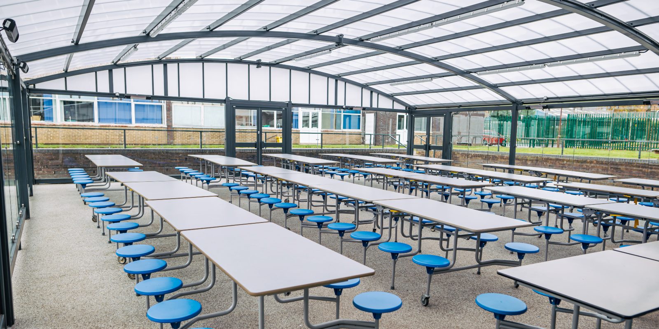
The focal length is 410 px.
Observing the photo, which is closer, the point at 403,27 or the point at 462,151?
the point at 403,27

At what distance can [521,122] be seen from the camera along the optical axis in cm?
1089

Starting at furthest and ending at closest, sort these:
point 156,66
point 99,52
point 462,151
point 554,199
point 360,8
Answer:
point 462,151, point 156,66, point 99,52, point 360,8, point 554,199

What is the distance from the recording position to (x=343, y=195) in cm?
438

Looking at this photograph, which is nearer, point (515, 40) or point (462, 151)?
point (515, 40)

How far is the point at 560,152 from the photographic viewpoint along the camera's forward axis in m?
10.2

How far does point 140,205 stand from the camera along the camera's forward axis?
5.31m

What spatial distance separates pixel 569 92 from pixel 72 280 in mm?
10058

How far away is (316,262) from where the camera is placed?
80.6 inches

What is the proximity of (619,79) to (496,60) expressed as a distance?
7.78 feet

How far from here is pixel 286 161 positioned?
473 inches

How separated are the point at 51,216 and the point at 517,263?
6435 mm

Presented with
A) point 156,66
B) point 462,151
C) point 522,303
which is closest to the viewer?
point 522,303

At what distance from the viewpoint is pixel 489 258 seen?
4500 millimetres

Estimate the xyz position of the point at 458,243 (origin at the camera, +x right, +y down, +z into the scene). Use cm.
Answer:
(174, 107, 548)

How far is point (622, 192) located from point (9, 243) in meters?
6.79

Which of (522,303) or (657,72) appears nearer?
(522,303)

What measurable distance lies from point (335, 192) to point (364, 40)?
5190 mm

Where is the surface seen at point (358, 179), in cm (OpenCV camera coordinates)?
(83, 45, 1177)

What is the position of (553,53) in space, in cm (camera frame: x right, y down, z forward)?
(436, -216, 787)

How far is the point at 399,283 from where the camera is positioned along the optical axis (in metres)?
3.71

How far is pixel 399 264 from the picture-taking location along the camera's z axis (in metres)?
4.30

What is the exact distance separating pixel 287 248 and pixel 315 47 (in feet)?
26.4
